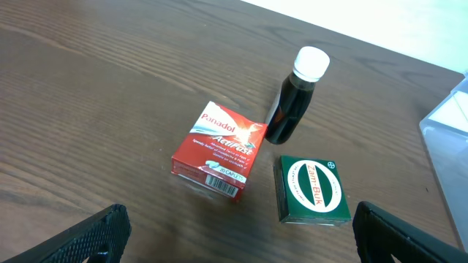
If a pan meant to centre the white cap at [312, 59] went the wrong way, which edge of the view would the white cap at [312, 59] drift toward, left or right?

right

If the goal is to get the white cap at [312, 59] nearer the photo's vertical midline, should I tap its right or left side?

right

